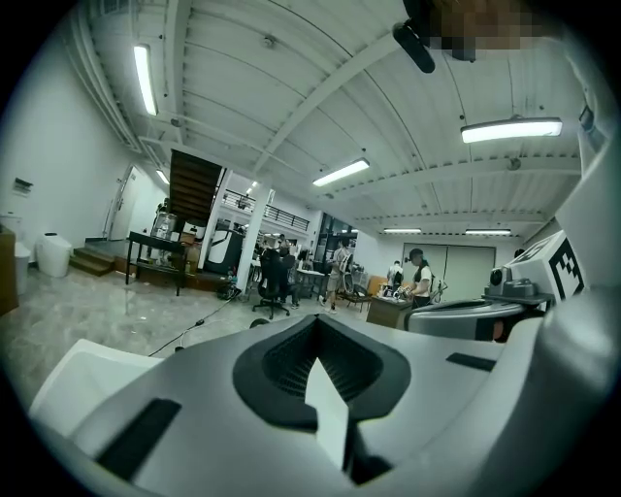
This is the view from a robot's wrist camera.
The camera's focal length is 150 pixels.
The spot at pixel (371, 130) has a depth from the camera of 1.53m.
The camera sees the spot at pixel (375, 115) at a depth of 1.30m.
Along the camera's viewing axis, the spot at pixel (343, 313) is 3.29m out.
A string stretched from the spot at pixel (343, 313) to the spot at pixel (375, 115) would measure 3.69m.
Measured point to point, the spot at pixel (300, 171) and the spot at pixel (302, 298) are 3.05m apart.
